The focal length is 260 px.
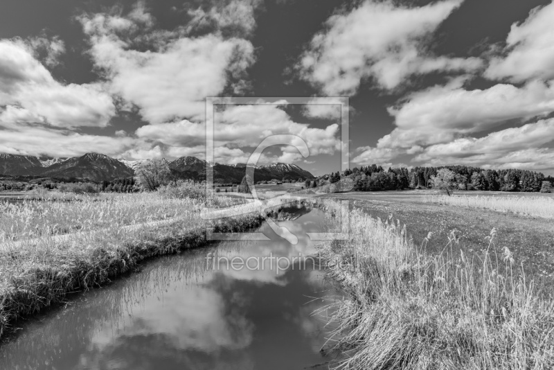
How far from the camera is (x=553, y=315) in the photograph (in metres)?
4.41

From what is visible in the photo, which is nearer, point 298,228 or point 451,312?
point 451,312

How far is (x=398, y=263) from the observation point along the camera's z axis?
8.70 meters

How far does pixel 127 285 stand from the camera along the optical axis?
33.6 ft

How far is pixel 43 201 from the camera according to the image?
23.4 m

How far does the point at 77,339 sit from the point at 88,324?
0.69 m

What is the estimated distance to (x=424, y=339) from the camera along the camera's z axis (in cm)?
532

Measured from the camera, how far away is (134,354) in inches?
252

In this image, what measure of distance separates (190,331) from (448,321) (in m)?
6.64

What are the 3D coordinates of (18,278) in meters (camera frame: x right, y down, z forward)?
(-7.46, 2.71, 7.38)

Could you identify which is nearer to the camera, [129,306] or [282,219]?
[129,306]

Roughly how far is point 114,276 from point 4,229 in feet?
18.3

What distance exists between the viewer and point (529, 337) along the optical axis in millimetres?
4113

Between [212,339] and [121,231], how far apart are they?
8301 mm

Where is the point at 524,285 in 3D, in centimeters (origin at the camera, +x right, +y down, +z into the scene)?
(416, 169, 430)

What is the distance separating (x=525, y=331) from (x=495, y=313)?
1.11 m

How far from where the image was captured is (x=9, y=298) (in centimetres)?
713

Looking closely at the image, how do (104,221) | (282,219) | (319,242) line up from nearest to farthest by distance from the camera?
(104,221) < (319,242) < (282,219)

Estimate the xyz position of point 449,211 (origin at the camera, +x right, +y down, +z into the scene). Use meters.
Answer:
(17.13, 2.65, 25.47)

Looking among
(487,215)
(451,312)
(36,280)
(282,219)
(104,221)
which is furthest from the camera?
(282,219)

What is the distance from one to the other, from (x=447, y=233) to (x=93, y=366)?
15681mm

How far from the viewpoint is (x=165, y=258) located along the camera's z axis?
13.8 metres

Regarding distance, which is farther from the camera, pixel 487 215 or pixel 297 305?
pixel 487 215
